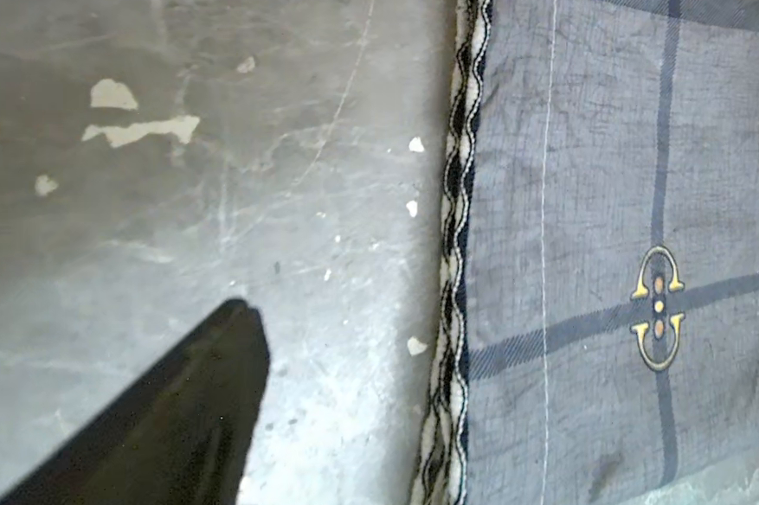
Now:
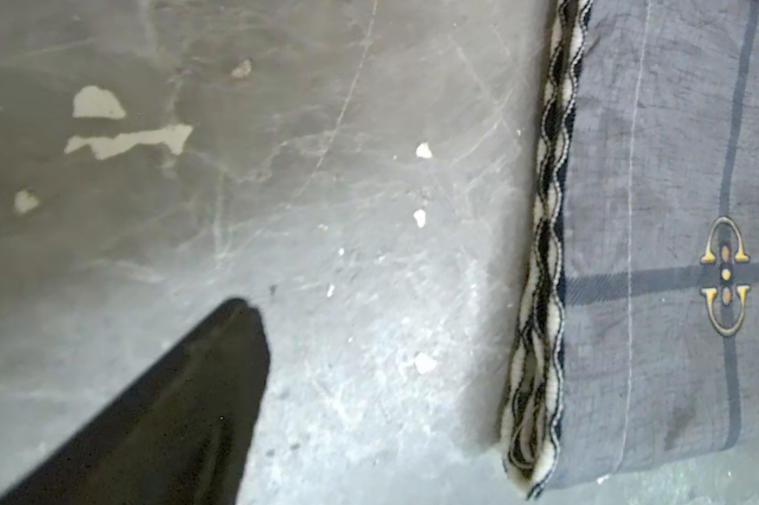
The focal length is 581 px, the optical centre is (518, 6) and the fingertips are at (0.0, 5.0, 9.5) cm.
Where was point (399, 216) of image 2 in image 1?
[392, 206]
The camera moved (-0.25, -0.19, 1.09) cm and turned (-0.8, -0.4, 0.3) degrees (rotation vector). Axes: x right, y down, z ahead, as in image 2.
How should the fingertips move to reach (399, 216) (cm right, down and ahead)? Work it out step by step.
Same point in image 1: (392, 206)
Lens distortion: small
Corrected for the turn = (392, 206) rotated by (0.8, 0.4, -0.3) degrees = (398, 197)
Parallax in y = 197 - 216 = -19 px
Pixels from centre = 197 - 6 = 191 px
Depth = (focal length · move down - pixels from centre · move ahead) / parallax = (581 · (-0.19) - 191 · 1.09) / (-19) = (-110.39 - 208.19) / (-19) = -318.58 / (-19) = 16.8 cm
Right of the camera ≈ -3.4 cm
Down from the camera ≈ 5.7 cm
Offset = (right, down, depth) - fingertips = (-3.4, 5.7, 16.8) - (0.0, 5.0, 9.5) = (-3.4, 0.7, 7.3) cm
Between the fingers? no
